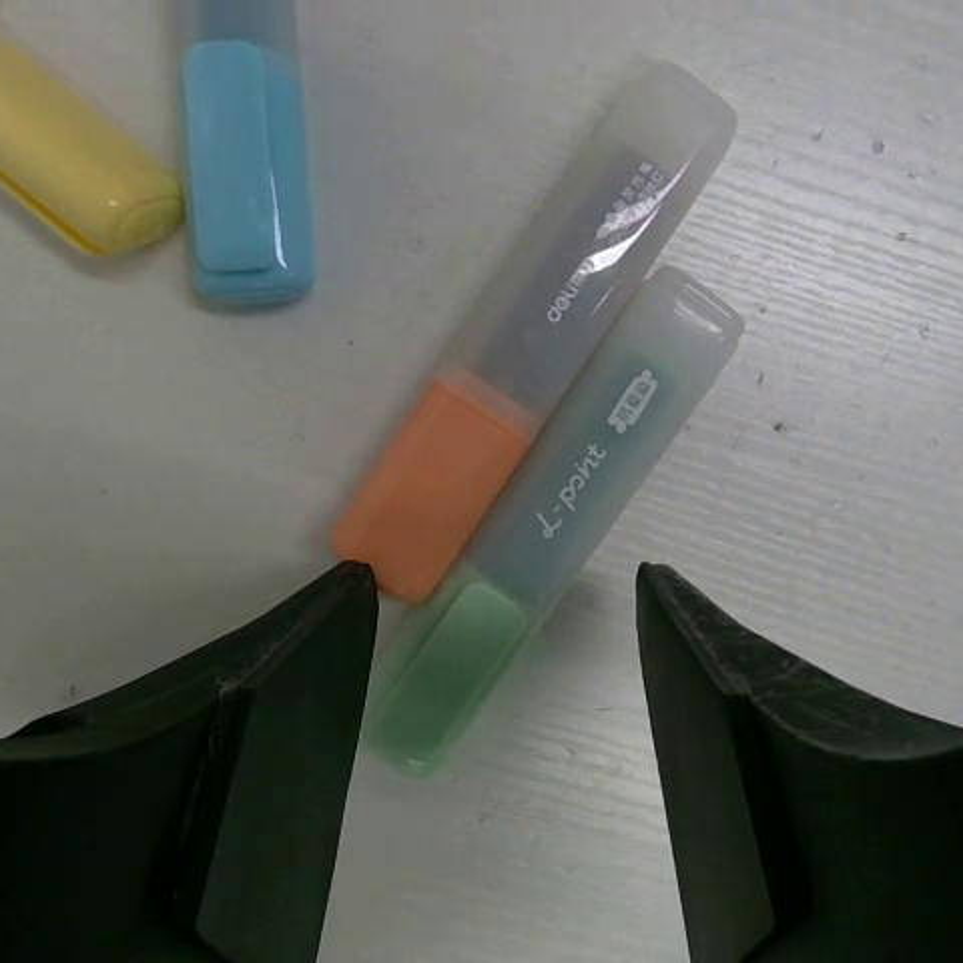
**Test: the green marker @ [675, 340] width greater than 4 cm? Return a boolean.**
false

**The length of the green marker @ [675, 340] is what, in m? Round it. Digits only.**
0.11

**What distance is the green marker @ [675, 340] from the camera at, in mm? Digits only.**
154

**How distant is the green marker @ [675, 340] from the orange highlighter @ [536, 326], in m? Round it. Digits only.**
0.03

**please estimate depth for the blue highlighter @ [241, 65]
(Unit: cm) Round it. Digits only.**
14

